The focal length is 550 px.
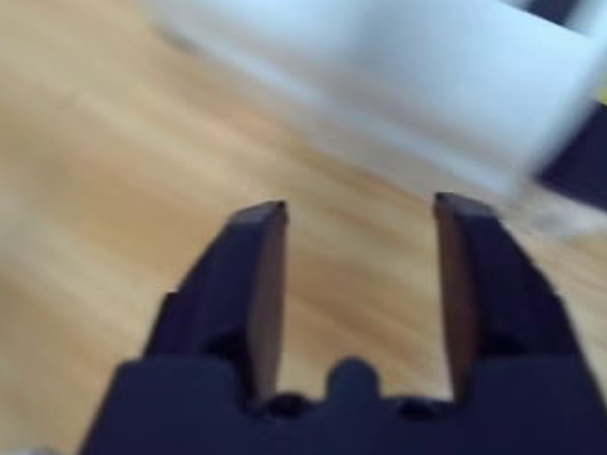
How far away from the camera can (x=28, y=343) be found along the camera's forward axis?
40.9 centimetres

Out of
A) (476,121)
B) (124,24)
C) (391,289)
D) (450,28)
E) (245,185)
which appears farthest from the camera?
(124,24)

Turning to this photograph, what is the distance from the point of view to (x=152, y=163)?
399 millimetres

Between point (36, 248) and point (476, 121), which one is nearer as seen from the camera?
point (476, 121)

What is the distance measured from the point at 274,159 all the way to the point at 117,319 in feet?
0.51

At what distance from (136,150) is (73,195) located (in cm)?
5.7

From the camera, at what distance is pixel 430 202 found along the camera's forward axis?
353 mm

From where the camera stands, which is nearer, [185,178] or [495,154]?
[495,154]

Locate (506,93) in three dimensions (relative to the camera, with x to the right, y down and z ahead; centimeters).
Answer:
(5.6, -3.7, 14.9)

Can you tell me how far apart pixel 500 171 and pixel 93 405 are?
0.33 m

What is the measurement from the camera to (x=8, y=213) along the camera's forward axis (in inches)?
16.59

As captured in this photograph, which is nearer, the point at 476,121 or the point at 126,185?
the point at 476,121

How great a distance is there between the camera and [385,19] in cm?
15.4

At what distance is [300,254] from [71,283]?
6.61 inches

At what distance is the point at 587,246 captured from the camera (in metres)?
0.33

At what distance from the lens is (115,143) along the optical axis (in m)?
0.41

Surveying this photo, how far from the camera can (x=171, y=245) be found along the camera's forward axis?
39.1 centimetres

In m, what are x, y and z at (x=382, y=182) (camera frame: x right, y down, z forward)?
(0.052, -0.030, 0.361)

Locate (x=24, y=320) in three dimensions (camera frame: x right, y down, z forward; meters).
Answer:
(-0.199, 0.067, 0.411)

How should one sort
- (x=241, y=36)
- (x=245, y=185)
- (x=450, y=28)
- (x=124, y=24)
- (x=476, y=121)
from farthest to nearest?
(x=124, y=24), (x=245, y=185), (x=241, y=36), (x=476, y=121), (x=450, y=28)

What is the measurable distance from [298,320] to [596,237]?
0.647 feet

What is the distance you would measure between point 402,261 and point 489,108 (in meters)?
0.20

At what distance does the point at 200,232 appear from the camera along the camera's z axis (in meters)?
0.39
